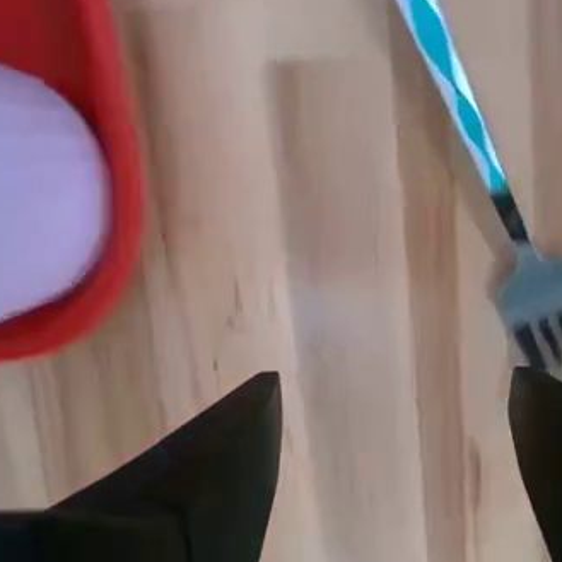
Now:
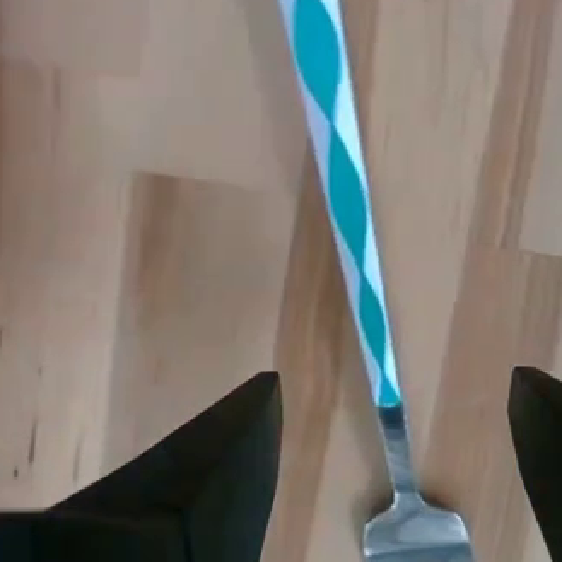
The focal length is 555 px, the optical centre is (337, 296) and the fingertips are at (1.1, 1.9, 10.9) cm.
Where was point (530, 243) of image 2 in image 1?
out of view
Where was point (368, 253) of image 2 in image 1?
[455, 70]
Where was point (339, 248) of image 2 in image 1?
[430, 70]
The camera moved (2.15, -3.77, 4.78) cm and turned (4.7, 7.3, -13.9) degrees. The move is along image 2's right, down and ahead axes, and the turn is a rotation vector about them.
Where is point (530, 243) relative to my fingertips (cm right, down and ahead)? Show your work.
Match in image 1: out of view, so can't triangulate
Estimated depth ≈ 13.9 cm
Right of the camera = (x - centre x) × depth / focal length = (530 - 337) × 13.9 / 555 = 4.8 cm
Down from the camera = (y - centre y) × depth / focal length = (243 - 296) × 13.9 / 555 = -1.3 cm
From the fingertips = (right, down, depth) - fingertips = (4.8, -1.3, 13.9) - (1.1, 1.9, 10.9) = (3.7, -3.2, 3.0) cm
Between the fingers? no
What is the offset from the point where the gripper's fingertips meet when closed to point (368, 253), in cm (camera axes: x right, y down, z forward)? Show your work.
Match in image 1: (455, 70)
Lens distortion: small
Corrected for the turn = (455, 70) rotated by (-4.7, -7.3, 13.9) degrees = (424, 150)
Shift in y = 150 - 253 = -103 px
Pixels from centre = 150 - 296 = -146 px
Depth = (focal length × move down - pixels from centre × move ahead) / shift = (555 × (-3.77) - (-146) × 4.78) / (-103) = (-2092.35 - (-697.88)) / (-103) = -1394.47 / (-103) = 13.5 cm
Right of the camera = (x - centre x) × depth / focal length = (368 - 337) × 13.5 / 555 = 0.8 cm
Down from the camera = (y - centre y) × depth / focal length = (253 - 296) × 13.5 / 555 = -1.0 cm
From the fingertips = (right, down, depth) - fingertips = (0.8, -1.0, 13.5) - (1.1, 1.9, 10.9) = (-0.3, -2.9, 2.6) cm
Between the fingers? no
